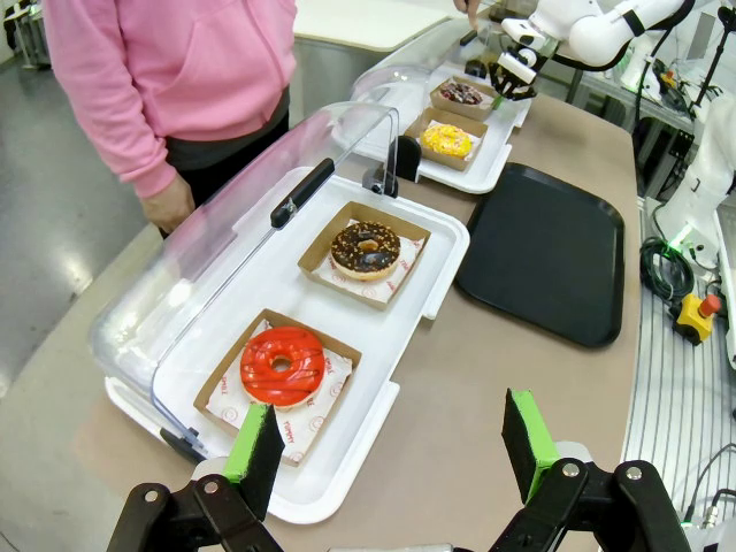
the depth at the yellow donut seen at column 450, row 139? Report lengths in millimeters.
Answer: 713 millimeters or so.
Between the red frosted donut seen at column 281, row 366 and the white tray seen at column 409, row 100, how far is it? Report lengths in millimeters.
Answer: ~666 millimeters
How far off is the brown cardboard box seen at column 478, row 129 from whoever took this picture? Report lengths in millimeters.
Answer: Looks like 779 millimeters.
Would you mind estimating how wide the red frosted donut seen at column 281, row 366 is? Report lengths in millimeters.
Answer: Just about 89 millimeters.
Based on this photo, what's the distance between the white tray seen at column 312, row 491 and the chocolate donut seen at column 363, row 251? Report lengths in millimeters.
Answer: My estimate is 303 millimeters.
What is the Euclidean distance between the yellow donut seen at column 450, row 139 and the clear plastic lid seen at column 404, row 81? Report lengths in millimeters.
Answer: Looks like 218 millimeters.
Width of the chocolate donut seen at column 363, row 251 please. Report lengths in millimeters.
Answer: Probably around 90 millimeters.
